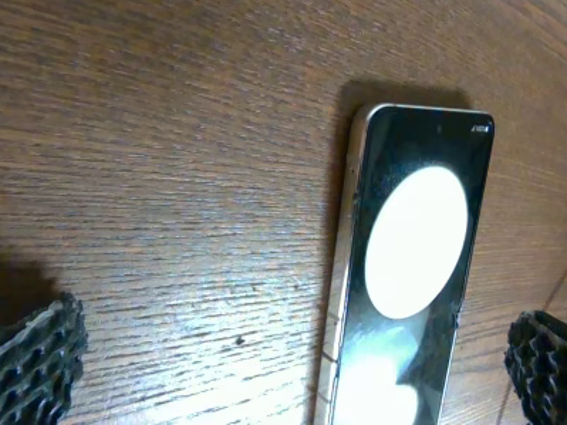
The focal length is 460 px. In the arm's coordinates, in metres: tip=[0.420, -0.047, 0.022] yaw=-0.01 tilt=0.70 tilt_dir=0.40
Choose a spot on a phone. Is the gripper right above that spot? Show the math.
Phone: at (421, 147)
Spot straight below the gripper: (218, 274)
Offset right in the picture ≈ 0.070 m
Offset up in the picture ≈ 0.030 m
Picture right, in the arm's axes = (cos(yaw), sin(yaw)) = (cos(-0.01), sin(-0.01)) = (1.000, -0.010)
Picture up, in the arm's axes = (-sin(yaw), cos(yaw)) = (0.010, 1.000)
Move = offset right × picture right + offset up × picture up = 0.070 × (1.000, -0.010) + 0.030 × (0.010, 1.000) = (0.070, 0.029) m
Target = tip + move = (0.420, -0.047) + (0.070, 0.029) = (0.490, -0.018) m
Distance to move = √(0.070² + 0.029²) = 0.076 m
Lined up (within 0.02 m)? 0.076 ≥ 0.02, so no
